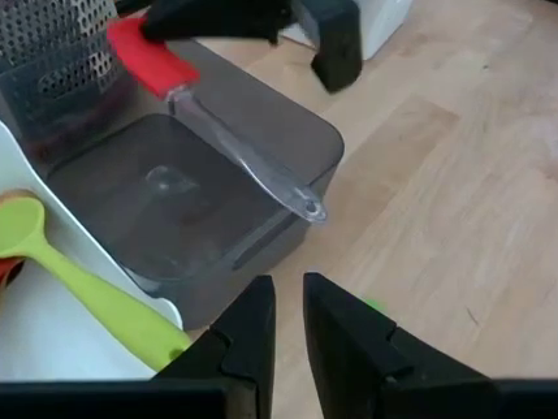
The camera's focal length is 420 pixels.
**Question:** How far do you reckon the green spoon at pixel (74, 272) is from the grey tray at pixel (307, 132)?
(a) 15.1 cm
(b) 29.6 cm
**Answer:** a

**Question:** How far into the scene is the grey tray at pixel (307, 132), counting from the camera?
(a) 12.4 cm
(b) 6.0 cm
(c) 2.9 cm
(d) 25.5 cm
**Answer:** d

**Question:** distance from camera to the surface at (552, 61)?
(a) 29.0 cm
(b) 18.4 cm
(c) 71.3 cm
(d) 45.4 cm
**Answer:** d

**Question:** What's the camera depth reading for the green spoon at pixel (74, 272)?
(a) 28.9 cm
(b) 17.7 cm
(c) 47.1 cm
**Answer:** b

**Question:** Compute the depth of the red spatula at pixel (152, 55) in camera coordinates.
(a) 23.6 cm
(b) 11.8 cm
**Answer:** a

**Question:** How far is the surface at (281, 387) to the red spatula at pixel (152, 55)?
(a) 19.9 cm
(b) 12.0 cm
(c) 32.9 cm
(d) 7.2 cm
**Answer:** a

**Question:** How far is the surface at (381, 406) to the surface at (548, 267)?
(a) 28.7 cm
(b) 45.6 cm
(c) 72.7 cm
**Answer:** a

